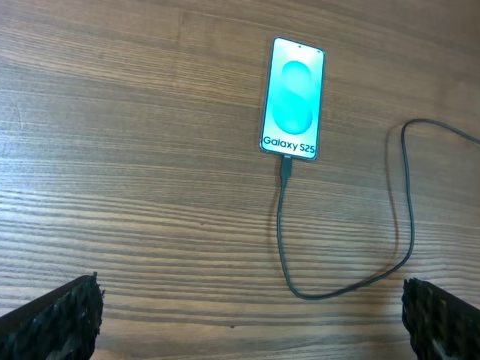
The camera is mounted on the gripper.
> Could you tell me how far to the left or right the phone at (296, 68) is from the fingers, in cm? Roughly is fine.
5 cm right, more or less.
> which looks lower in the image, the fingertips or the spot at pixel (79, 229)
In the image, the fingertips appear lower than the spot at pixel (79, 229).
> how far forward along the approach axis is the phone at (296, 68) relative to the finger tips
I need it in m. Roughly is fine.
It's 0.35 m.
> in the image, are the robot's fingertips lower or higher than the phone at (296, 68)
In the image, the robot's fingertips appear lower than the phone at (296, 68).
